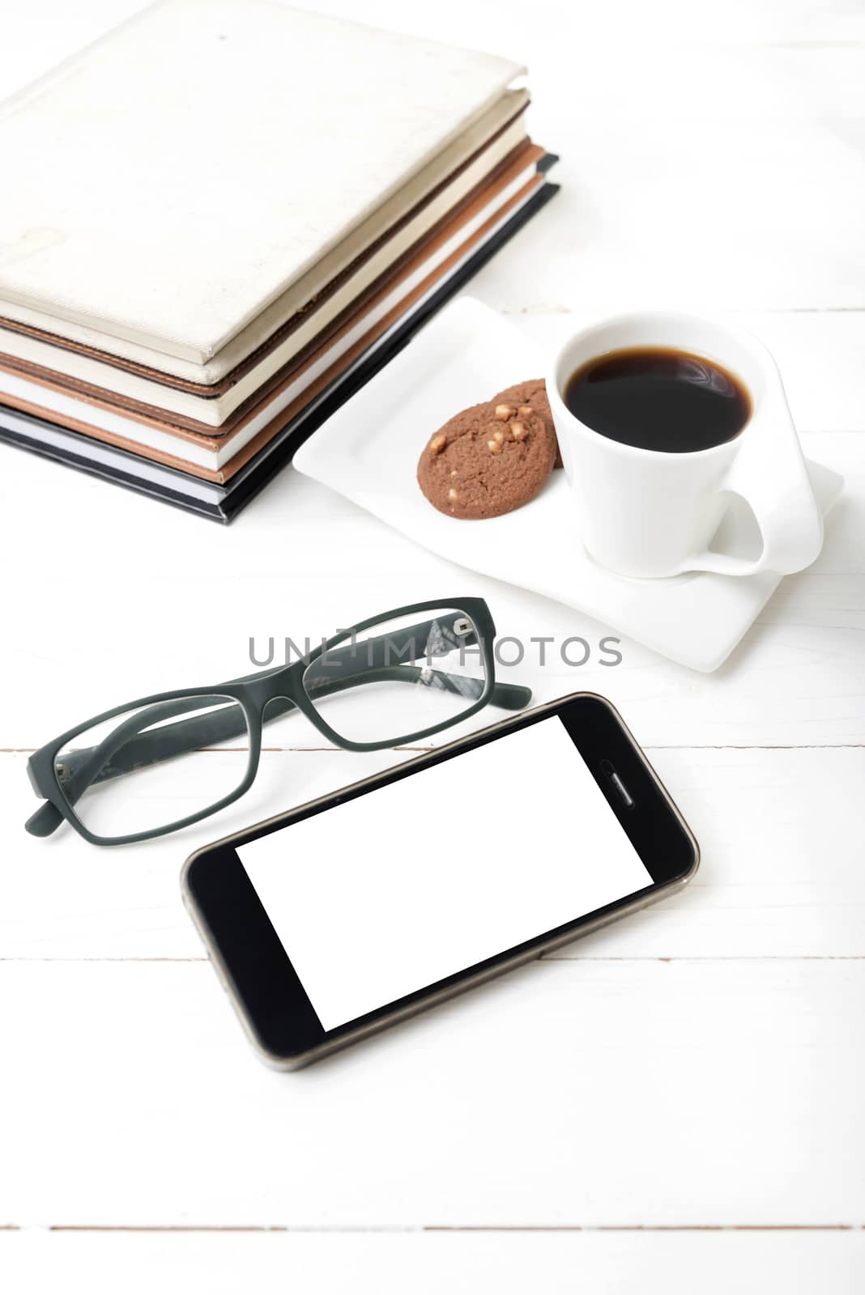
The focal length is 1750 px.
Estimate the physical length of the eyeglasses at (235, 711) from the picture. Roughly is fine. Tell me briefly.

Estimated 15cm.

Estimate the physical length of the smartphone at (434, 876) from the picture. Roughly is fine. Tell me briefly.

Estimated 13cm.

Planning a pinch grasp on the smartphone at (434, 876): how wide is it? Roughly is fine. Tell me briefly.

6cm wide.

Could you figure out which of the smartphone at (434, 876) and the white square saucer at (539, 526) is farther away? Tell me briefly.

The white square saucer.

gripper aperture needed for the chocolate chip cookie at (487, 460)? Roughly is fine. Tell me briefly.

Maybe 4cm.

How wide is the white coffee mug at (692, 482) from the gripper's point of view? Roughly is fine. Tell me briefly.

Approximately 7cm.

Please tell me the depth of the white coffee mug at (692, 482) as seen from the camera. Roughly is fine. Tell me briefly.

About 49cm from the camera.

